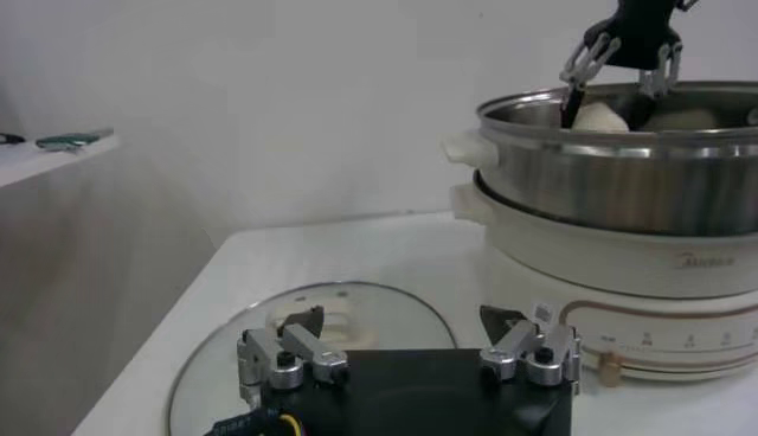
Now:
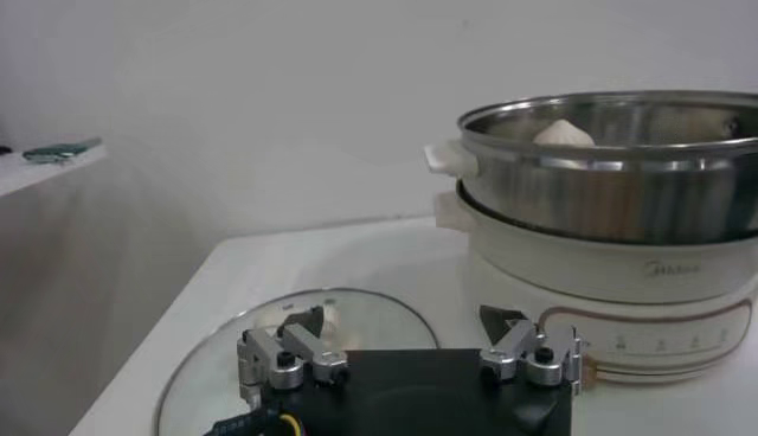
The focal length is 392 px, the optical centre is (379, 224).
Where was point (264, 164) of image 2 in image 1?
[276, 156]
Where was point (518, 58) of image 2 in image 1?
[535, 49]
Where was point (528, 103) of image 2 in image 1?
[549, 94]
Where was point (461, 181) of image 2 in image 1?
[478, 172]
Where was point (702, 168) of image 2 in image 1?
[736, 155]
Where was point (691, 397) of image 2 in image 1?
[719, 397]
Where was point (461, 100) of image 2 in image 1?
[476, 91]
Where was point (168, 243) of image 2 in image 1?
[179, 235]
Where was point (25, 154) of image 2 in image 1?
[38, 142]
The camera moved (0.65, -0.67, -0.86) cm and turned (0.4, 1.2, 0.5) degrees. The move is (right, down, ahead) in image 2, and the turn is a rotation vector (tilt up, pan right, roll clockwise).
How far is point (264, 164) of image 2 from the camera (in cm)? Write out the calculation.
Same point in image 1: (276, 156)
Lens distortion: small
With the camera's turn undone = (276, 156) rotated by (-0.4, -1.2, -0.5) degrees = (267, 159)
Disparity in y = 159 - 164 = -5 px, too small to triangulate
Estimated depth ~ 70.3 cm
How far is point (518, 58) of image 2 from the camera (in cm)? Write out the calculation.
Same point in image 1: (535, 49)
Lens distortion: small
With the camera's turn undone = (535, 49) rotated by (-0.4, -1.2, -0.5) degrees = (524, 52)
Disparity in x = 524 - 518 = 6 px, too small to triangulate
Estimated depth ~ 64.1 cm
